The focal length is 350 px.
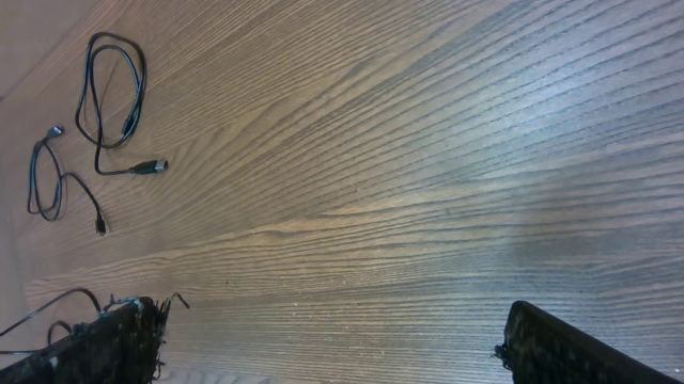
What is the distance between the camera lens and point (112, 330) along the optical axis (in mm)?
73

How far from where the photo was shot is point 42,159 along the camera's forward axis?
2.055ft

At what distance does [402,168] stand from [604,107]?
0.457ft

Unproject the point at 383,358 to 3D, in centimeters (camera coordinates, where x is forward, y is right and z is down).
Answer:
(30.7, 3.9, 15.0)

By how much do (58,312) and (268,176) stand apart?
1.887ft

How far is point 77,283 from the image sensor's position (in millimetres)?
588

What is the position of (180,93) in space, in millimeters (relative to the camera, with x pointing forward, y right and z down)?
(422, -194, -119)

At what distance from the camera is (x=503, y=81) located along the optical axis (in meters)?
0.246

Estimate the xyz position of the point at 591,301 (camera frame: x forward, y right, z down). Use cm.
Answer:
(22.8, 16.8, 7.4)

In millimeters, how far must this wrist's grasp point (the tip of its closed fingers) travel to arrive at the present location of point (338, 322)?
251

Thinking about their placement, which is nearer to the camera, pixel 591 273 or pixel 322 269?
pixel 591 273

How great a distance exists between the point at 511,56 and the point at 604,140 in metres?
0.082

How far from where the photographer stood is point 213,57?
0.390 meters

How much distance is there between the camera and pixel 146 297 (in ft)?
1.591

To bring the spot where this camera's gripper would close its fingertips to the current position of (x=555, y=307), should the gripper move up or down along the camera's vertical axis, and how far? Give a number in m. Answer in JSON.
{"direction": "down", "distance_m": 0.047}

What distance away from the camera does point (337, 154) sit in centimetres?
31.7

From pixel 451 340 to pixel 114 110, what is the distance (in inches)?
20.70

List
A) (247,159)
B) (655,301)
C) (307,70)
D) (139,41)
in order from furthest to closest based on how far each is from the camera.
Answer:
(139,41)
(247,159)
(307,70)
(655,301)

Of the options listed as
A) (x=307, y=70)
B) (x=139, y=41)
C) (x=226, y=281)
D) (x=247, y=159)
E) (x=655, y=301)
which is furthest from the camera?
(x=139, y=41)

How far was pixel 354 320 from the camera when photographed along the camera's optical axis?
1.047ft

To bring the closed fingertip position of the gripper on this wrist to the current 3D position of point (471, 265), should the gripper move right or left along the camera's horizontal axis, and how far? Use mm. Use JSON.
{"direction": "right", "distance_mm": 102}

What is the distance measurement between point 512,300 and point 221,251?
0.303 m

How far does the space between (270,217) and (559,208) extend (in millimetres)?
255

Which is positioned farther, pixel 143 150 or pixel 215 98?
pixel 143 150

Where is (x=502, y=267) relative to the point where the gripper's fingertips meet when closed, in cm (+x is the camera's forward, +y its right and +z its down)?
(15.9, 12.1, 2.2)

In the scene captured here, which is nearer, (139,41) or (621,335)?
(621,335)

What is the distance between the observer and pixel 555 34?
9.00 inches
